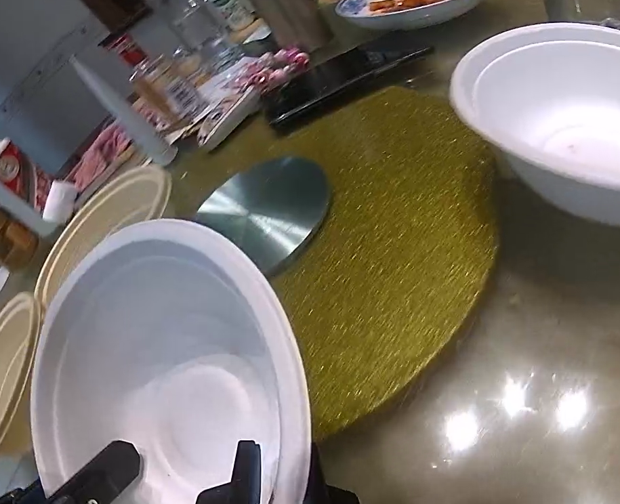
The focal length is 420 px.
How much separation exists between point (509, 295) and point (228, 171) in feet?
0.81

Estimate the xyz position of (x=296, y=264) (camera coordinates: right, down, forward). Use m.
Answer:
(-0.008, 0.007, 0.248)

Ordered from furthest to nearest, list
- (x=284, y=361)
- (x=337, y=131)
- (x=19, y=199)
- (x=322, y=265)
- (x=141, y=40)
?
1. (x=141, y=40)
2. (x=19, y=199)
3. (x=337, y=131)
4. (x=322, y=265)
5. (x=284, y=361)

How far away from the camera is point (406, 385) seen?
17.6 cm

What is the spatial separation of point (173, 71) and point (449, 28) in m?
0.31

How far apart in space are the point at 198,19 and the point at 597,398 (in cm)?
59.9

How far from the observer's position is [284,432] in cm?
9.4

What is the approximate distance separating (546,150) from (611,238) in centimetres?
6.1

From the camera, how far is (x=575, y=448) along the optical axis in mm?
140

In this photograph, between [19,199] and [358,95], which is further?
[19,199]

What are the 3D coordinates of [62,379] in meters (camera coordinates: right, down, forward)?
(-0.105, 0.050, 0.148)

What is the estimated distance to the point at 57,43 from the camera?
135.4 centimetres

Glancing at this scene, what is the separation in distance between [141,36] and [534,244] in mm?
1663

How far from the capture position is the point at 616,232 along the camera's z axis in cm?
19.2

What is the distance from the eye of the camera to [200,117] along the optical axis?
0.46 meters

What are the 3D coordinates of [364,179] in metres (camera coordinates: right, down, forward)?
(0.036, -0.048, 0.270)

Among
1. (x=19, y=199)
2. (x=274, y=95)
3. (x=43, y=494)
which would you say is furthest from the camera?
(x=19, y=199)

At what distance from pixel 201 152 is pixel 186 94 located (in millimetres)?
108

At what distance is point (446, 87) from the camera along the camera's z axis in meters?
0.33

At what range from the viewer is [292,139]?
341 mm

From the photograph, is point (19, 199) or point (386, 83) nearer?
point (386, 83)

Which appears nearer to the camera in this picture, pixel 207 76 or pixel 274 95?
pixel 274 95

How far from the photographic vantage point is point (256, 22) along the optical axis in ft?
2.55
